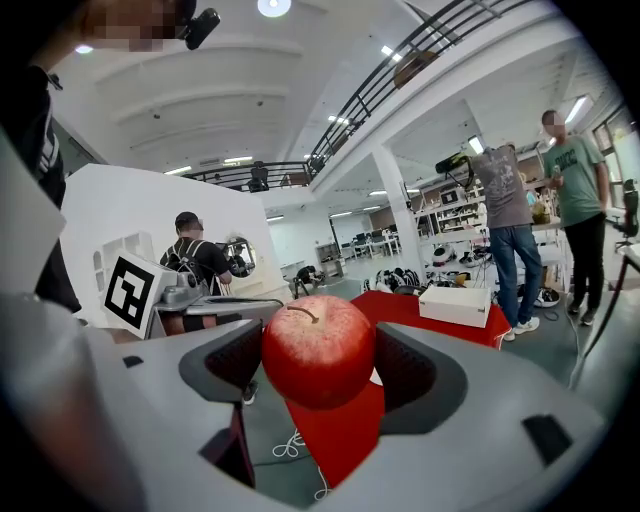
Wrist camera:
the spot at [372, 188] z-depth (centimetres): 507
the spot at [442, 332] to the spot at [278, 158] straight line (centimetres): 752
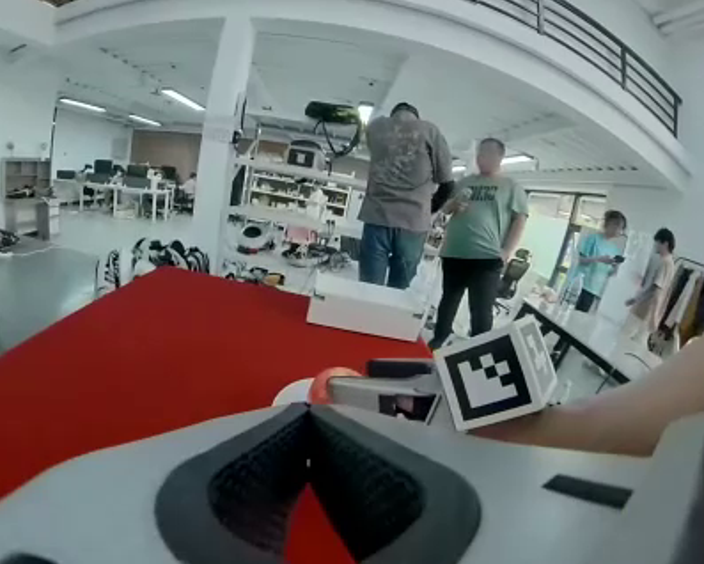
the spot at [327, 300] z-depth (centimetres): 56
the spot at [419, 158] to the spot at [350, 231] straight line (centimetres): 100
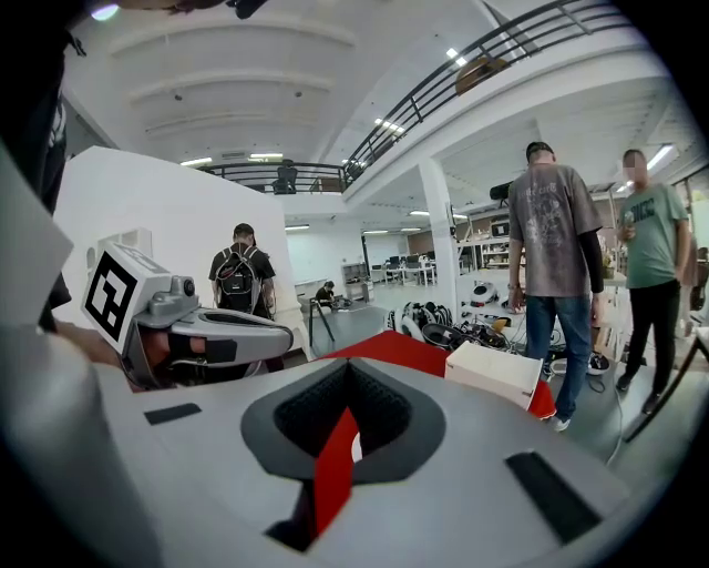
the spot at [315, 340] z-depth (centimetres): 267
the spot at [358, 307] to the spot at [438, 173] straight line (centimetres): 336
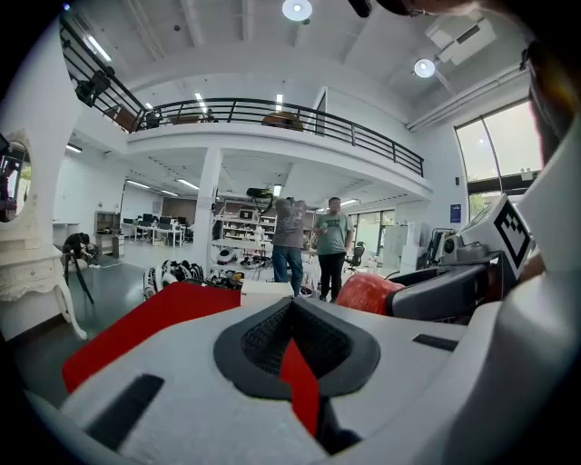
the spot at [224, 136] z-depth (centimetres): 201
the spot at [344, 236] to the spot at [190, 202] straight line (centimetres): 658
